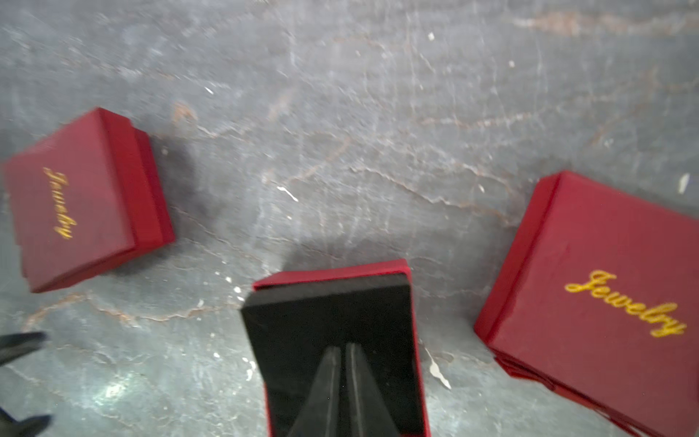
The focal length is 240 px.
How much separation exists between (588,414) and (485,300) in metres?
0.070

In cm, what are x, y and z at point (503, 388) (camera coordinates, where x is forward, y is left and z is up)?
(13.2, -8.8, -8.6)

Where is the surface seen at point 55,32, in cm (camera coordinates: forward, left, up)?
(20.3, 23.9, 14.4)

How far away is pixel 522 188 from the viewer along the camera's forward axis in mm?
132

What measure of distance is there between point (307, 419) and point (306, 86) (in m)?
0.160

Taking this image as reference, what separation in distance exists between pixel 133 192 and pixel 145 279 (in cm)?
6.6

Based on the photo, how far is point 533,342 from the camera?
0.364ft

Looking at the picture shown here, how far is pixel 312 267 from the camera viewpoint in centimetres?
15.5

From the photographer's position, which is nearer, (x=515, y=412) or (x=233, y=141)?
(x=515, y=412)

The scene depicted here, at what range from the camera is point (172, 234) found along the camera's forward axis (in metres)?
0.171

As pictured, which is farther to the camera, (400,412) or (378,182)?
(378,182)

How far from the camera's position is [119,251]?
14.2cm

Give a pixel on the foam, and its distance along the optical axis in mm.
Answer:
(332, 313), 104 mm

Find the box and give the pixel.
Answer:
(340,270)

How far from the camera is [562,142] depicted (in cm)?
12.9

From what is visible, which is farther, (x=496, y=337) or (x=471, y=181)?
(x=471, y=181)

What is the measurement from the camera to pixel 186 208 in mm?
174

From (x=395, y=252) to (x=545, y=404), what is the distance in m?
0.106

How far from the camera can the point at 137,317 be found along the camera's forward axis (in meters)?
0.181
